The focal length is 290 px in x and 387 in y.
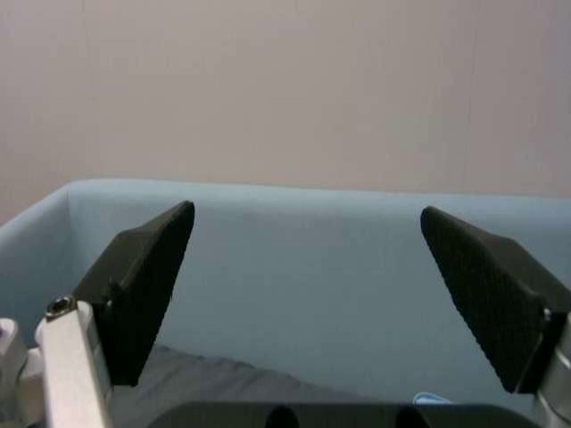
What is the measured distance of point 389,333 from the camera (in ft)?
2.339

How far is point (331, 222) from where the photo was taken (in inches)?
27.96

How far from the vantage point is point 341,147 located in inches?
30.38

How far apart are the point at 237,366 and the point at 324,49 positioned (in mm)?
696

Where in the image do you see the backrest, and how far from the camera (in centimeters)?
(303, 268), 75.2 centimeters

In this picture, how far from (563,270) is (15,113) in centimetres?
173.0

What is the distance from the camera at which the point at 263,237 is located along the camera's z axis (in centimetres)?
77.3

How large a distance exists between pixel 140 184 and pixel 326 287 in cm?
62.8

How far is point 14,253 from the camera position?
814 mm

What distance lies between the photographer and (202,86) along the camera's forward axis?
2.826 ft

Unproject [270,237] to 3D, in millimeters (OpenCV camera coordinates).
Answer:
(-33, 44, 767)

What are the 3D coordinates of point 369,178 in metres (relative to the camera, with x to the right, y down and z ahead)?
(0.229, -0.073, 0.766)

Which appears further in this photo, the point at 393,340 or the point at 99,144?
the point at 99,144

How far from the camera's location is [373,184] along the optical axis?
76.5 cm

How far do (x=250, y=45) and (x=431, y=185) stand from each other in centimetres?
55.6

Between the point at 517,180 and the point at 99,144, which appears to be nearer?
the point at 517,180

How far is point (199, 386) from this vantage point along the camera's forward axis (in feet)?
2.533
